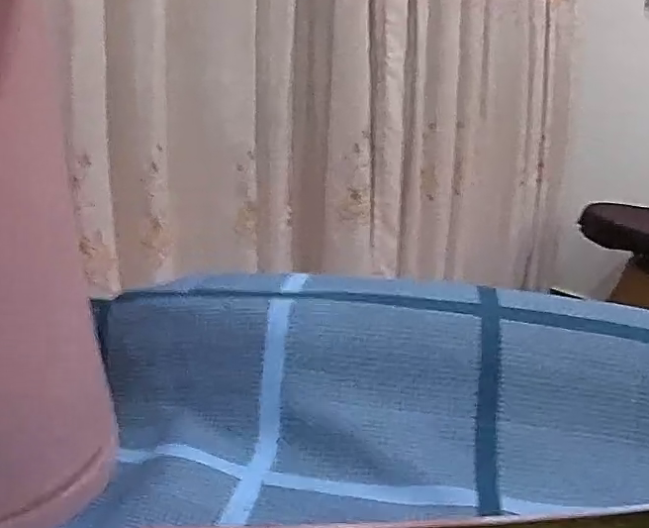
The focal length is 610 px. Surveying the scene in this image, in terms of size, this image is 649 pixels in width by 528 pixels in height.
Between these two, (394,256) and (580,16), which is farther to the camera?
(580,16)

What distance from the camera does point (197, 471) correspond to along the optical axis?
258 mm

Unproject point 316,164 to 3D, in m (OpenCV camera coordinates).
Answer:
(-0.018, -0.222, 1.347)

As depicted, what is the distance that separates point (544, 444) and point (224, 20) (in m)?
1.01

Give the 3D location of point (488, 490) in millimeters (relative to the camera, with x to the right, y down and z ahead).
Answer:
(73, 97, 247)

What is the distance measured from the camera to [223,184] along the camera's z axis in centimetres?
115.5

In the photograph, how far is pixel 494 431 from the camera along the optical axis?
27.0 cm

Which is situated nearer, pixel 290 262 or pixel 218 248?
pixel 218 248

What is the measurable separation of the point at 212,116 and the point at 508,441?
96.5 centimetres

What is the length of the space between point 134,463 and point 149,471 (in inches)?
0.49

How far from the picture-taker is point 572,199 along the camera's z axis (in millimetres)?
2474

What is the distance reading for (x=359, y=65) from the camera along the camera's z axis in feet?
4.18

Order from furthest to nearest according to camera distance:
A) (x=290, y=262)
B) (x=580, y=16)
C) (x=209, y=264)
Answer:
(x=580, y=16) > (x=290, y=262) > (x=209, y=264)

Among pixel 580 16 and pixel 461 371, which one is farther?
pixel 580 16

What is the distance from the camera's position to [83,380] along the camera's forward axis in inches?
9.65

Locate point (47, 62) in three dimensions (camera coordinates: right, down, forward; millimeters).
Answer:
(-106, -86, 217)

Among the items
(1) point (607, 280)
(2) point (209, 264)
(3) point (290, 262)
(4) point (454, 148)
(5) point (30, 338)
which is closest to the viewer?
(5) point (30, 338)

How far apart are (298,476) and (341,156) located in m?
1.12

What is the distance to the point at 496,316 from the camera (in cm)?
30.0

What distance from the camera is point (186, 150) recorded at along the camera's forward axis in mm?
1107

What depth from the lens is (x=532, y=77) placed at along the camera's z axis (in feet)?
6.71

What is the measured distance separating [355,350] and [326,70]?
3.587 ft

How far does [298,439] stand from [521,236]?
6.943 ft
